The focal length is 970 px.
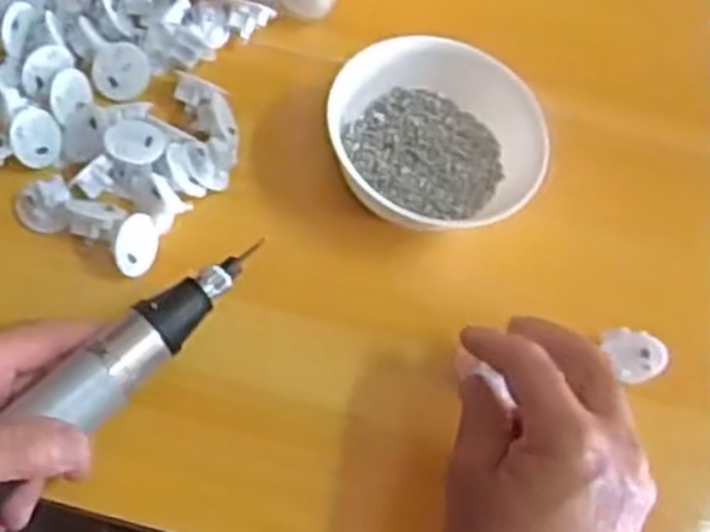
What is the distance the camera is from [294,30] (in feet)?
2.01

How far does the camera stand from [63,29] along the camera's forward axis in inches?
21.33

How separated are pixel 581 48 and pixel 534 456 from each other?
325mm

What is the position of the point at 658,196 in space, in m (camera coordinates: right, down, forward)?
(0.168, -0.042, 0.620)

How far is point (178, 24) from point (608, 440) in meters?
0.33

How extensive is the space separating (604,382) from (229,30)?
0.29 meters

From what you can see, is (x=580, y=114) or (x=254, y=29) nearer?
(x=254, y=29)

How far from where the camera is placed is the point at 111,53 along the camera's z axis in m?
0.54

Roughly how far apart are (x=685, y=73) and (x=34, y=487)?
45.6cm

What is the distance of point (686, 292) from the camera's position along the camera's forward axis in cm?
58.7

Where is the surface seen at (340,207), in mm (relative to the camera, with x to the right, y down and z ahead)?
(-13, -35, 584)

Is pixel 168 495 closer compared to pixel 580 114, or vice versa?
pixel 168 495

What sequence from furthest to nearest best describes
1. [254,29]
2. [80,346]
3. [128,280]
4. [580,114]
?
[580,114] > [254,29] > [128,280] > [80,346]

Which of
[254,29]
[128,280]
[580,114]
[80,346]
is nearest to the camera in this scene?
[80,346]

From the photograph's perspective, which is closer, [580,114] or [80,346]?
[80,346]

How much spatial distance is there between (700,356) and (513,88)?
17.3 centimetres

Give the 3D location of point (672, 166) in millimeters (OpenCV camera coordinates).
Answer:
(177, -60, 627)

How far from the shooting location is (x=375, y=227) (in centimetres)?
58.0

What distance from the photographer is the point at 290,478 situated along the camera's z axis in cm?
48.3

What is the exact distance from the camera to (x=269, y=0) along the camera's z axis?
579mm

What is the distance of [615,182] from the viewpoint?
0.63 meters

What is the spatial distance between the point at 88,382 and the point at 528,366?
192mm

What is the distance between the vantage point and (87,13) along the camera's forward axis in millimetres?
552
